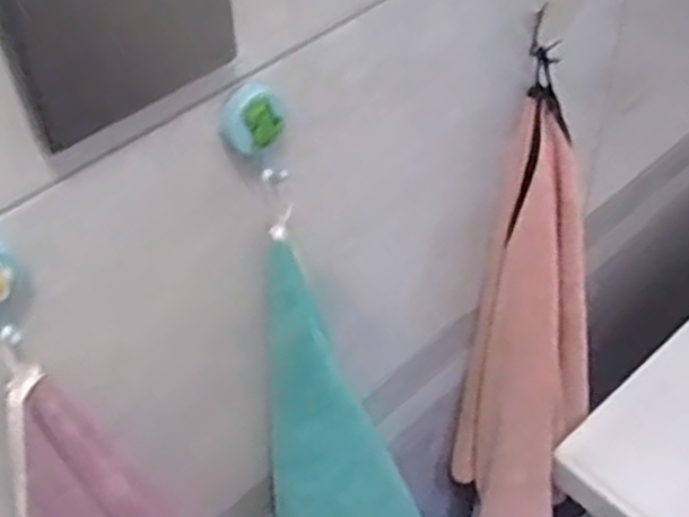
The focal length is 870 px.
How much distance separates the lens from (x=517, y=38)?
505mm

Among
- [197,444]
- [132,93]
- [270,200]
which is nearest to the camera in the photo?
[132,93]

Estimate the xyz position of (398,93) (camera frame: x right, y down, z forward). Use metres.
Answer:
(0.028, -0.088, 0.460)

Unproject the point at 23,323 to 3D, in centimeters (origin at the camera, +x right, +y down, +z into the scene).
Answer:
(-13.0, 2.6, 35.0)

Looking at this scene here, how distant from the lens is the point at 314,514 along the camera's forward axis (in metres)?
0.529

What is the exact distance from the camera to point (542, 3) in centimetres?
49.1

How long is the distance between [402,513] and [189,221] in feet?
0.997

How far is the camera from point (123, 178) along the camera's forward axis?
355 millimetres

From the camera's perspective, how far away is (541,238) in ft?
1.964

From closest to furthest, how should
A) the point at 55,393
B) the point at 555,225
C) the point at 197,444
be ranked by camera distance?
1. the point at 55,393
2. the point at 197,444
3. the point at 555,225

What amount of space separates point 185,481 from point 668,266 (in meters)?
0.788

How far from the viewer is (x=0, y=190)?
0.312 meters

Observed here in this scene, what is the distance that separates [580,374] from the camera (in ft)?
2.344

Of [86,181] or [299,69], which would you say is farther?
[299,69]

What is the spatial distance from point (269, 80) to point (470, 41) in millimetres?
158

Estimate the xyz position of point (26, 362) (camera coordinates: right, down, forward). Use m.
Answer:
(-0.131, 0.043, 0.355)

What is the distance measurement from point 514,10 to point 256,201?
0.196 metres

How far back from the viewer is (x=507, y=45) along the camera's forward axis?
0.506 m

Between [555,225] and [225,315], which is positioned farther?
[555,225]

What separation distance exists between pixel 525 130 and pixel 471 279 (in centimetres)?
12.2

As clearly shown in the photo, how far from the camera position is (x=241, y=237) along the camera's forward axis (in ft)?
1.368

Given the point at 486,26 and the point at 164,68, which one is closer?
the point at 164,68

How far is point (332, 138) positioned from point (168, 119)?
103mm
